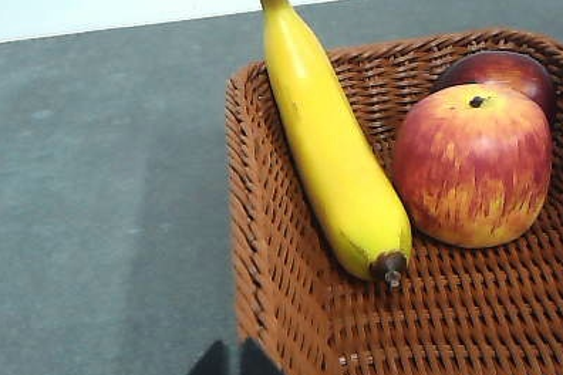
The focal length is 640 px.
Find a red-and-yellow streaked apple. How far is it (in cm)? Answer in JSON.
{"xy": [472, 156], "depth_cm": 27.7}
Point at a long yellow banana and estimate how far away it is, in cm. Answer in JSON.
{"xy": [358, 209], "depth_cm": 27.6}
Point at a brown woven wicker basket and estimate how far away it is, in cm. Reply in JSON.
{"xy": [519, 360], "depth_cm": 25.3}
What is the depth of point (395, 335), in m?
0.27
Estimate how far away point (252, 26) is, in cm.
66.9
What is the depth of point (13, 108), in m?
0.55
